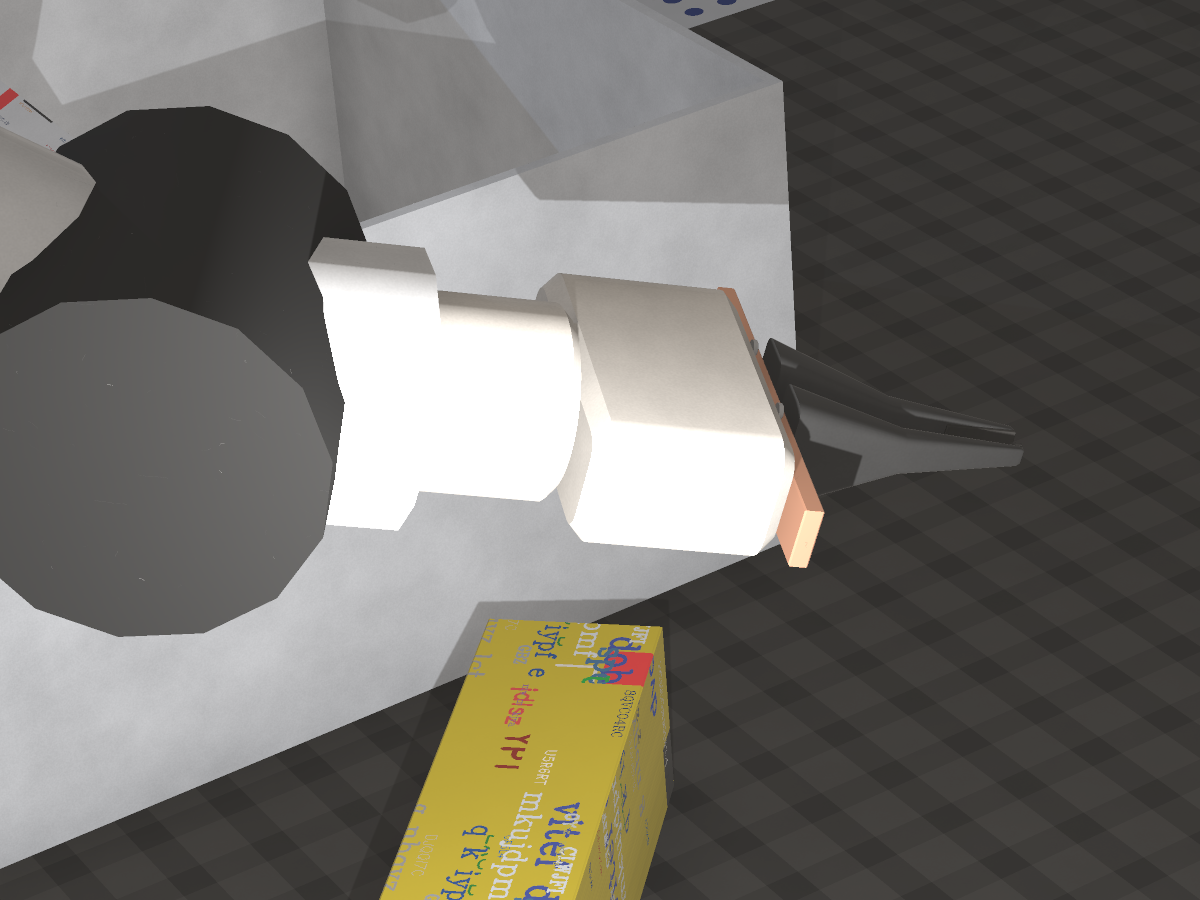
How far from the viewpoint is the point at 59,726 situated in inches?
59.97

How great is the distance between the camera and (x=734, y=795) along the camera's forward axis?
154.3 centimetres

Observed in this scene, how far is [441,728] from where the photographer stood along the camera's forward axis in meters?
1.60

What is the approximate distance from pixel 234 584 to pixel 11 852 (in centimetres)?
50.3

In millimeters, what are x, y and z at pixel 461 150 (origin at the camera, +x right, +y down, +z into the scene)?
(-67, -144, 1859)

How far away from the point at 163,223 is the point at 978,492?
28.93 inches

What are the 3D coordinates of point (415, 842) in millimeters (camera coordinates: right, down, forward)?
(-67, 142, 1400)

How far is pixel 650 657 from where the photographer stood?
4.899ft

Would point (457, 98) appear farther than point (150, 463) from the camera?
Yes

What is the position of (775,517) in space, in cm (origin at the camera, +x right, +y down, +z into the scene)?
(5.0, 1.9, 111.1)

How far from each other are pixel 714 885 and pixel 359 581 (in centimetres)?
20.2

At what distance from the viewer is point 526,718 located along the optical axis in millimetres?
1463

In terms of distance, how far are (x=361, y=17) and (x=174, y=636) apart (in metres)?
0.47

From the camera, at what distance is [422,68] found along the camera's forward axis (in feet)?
6.12

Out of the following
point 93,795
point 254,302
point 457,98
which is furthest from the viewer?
point 457,98

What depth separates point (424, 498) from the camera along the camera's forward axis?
1.58 meters

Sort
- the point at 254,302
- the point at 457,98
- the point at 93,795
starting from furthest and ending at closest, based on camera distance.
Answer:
the point at 457,98 > the point at 93,795 > the point at 254,302

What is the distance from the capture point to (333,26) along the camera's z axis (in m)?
1.94

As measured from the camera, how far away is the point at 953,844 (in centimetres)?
150.5

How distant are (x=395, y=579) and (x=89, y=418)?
21.83 inches

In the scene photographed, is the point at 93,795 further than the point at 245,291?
Yes

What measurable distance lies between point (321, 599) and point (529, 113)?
31.6cm
